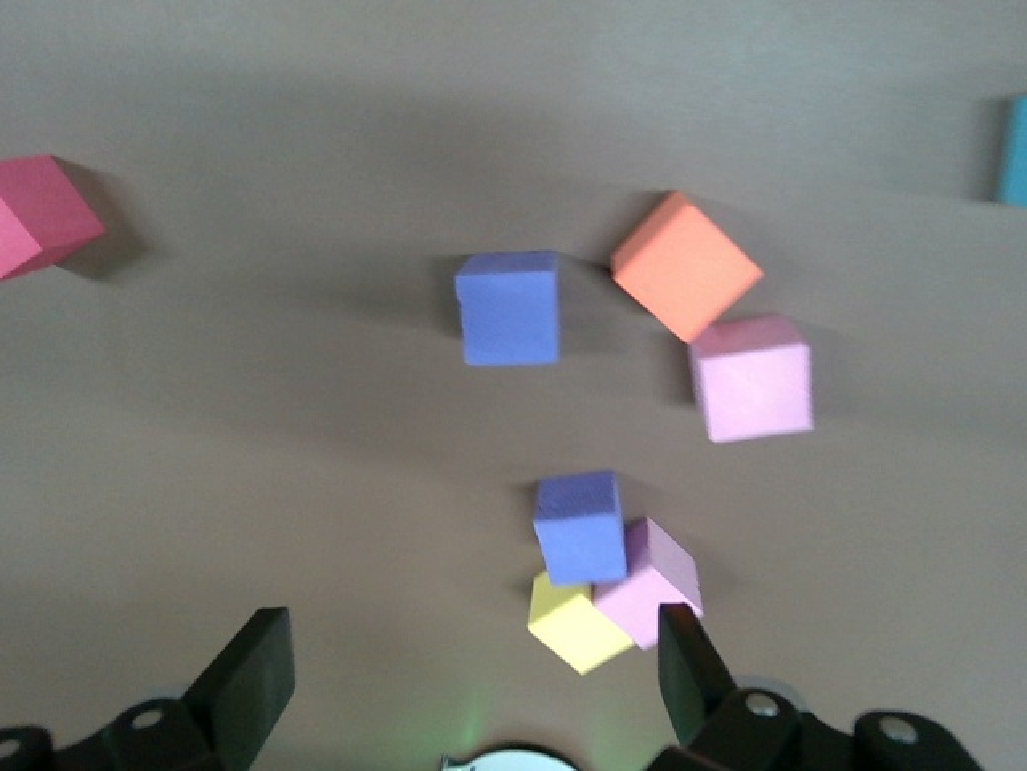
Q1. Which direction, right or left as seen in the image, should the salmon-pink block located at column 48, row 220 be nudged to get it farther from the pink block located at column 661, row 569?
A1. left

Q2. With x increasing to the right across the image, is the x-coordinate of the salmon-pink block located at column 48, row 220 greater than that of the pink block located at column 661, row 569?
A2. no

Q3. Suppose a haze effect is added that grows stronger toward the top of the picture; which of the orange block located at column 679, row 265 or the pink block located at column 661, row 569 looks hazier?
A3. the orange block

Q4. If the image were displayed upside down on a monitor, which of the purple block located at column 750, row 362 or the salmon-pink block located at column 48, row 220 would a viewer see further up the screen?
A4. the purple block

Q5. Reading the photo as a north-up map, which of the pink block located at column 661, row 569 or the purple block located at column 750, row 362 would you reach first when walking in from its southern edge?
A5. the pink block

